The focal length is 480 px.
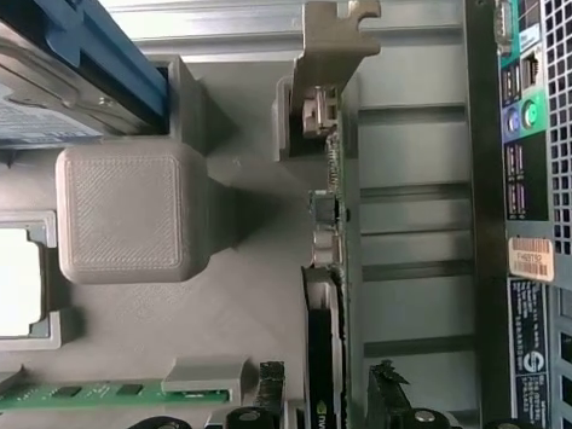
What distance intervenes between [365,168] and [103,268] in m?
0.17

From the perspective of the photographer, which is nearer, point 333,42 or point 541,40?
point 333,42

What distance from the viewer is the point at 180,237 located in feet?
0.32

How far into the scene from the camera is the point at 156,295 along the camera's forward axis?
9.34 inches

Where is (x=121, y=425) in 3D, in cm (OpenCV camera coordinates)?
(-8.2, 10.6, 23.6)

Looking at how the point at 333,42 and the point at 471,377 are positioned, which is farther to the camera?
the point at 471,377

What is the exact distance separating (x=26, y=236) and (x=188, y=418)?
116mm

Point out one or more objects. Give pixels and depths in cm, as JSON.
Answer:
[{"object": "gpu", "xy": [322, 337], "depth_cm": 16.0}, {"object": "raised grey block", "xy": [121, 209], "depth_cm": 9.7}, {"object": "blue-railed hard drive", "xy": [6, 94], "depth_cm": 14.2}, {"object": "grey holder", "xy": [248, 300], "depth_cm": 23.8}, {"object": "green memory stick", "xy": [80, 393], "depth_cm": 22.2}, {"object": "silvery end bracket", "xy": [331, 46], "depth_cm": 11.7}]

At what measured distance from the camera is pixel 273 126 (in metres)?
0.24

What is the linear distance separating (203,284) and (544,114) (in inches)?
6.71

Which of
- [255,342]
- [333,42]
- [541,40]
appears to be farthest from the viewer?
[255,342]

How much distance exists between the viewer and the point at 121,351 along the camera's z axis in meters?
0.24

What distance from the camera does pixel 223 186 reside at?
0.739 ft

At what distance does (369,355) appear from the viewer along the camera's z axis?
0.791 feet

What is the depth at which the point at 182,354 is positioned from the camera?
9.33 inches

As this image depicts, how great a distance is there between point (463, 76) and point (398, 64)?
0.03 metres

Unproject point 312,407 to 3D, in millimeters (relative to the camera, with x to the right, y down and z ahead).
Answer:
(9, 67, 162)

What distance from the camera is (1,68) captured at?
0.12 m
